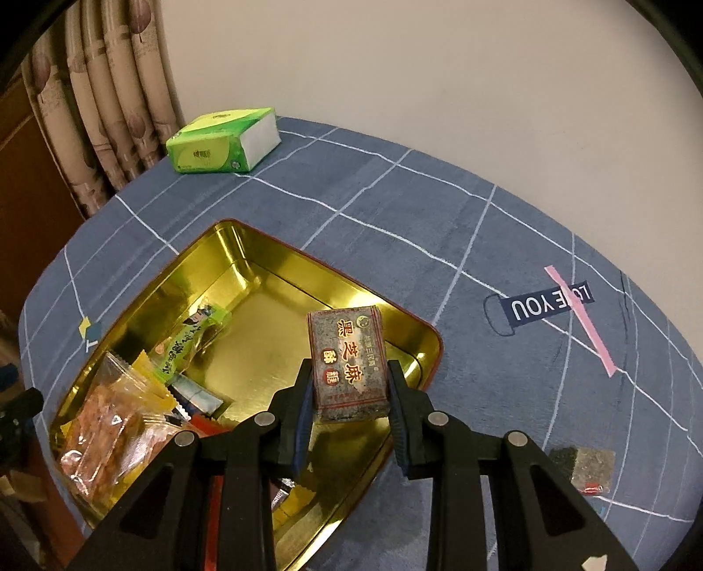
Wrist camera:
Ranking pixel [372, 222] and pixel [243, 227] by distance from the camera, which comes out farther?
pixel [372, 222]
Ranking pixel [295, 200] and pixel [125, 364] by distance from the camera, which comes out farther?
pixel [295, 200]
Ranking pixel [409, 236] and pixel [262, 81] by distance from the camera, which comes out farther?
pixel [262, 81]
